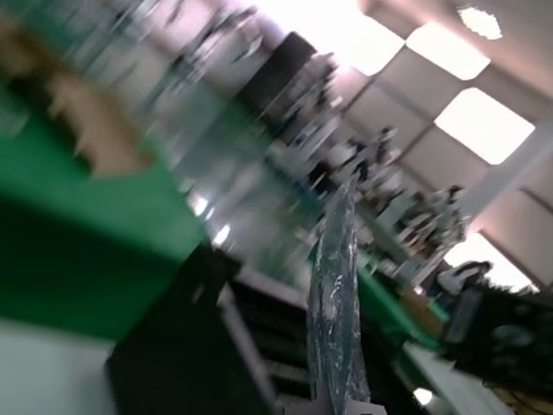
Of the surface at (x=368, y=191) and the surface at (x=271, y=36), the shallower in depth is the surface at (x=368, y=191).
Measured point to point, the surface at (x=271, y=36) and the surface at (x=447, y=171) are 3.92 meters apart.
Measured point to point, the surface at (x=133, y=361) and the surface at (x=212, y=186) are 4.50 meters apart.
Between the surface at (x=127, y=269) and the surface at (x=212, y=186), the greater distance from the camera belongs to the surface at (x=212, y=186).
